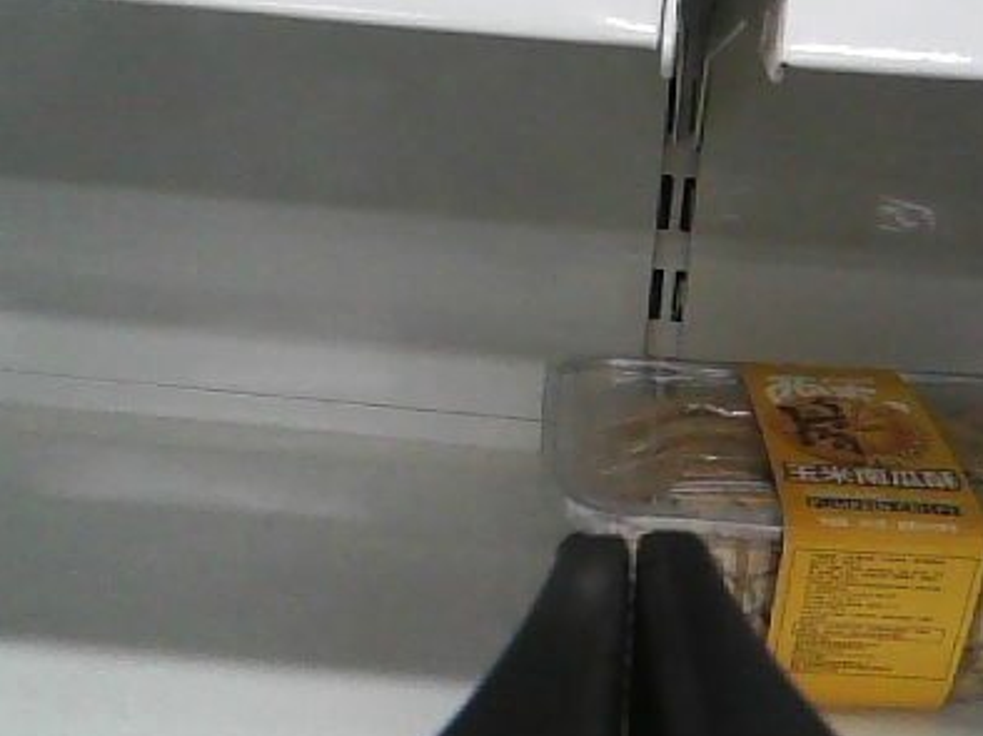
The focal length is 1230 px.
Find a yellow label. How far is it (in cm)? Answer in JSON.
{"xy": [889, 535], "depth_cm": 43.0}
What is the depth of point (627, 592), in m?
0.102
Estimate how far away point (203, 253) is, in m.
0.643
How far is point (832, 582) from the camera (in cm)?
43.7
